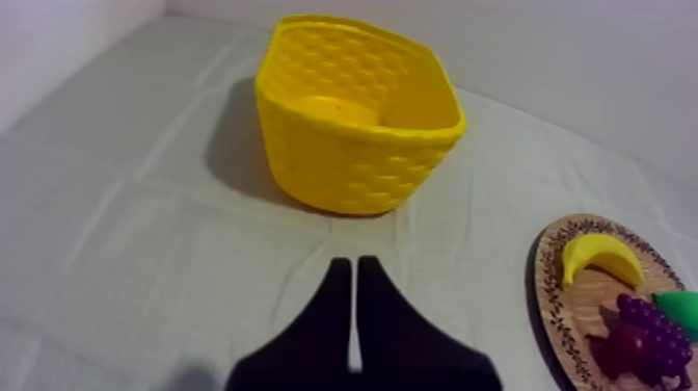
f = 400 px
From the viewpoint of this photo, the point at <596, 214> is forty-nine centimetres away.
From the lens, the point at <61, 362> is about twenty-one centimetres away.
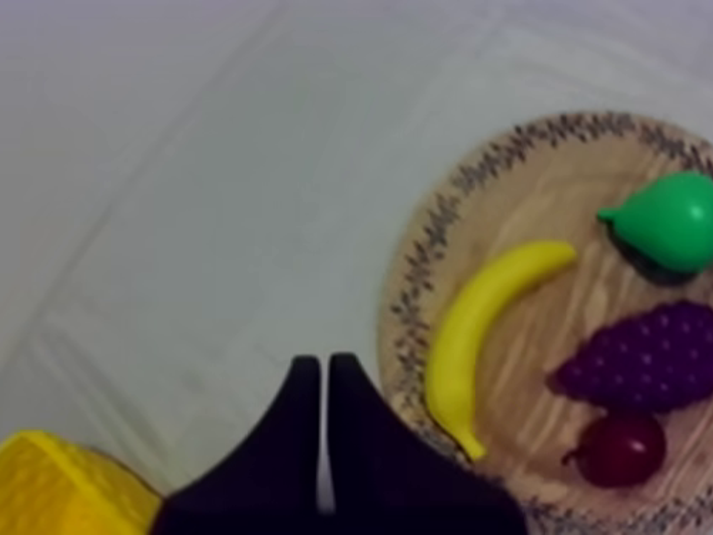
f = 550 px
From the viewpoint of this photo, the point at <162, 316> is forty-six centimetres away.
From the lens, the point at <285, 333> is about forty-three centimetres away.
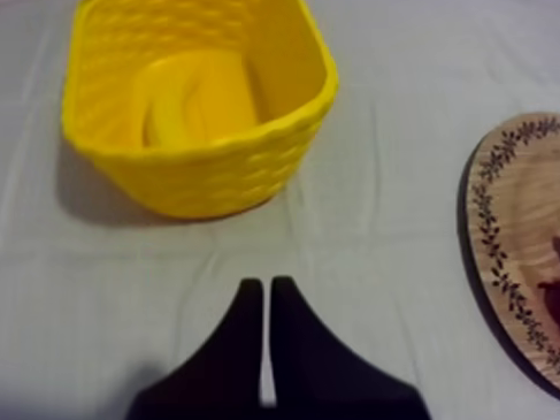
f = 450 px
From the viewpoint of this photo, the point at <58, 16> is fifty centimetres away.
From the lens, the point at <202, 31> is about forty-three centimetres away.
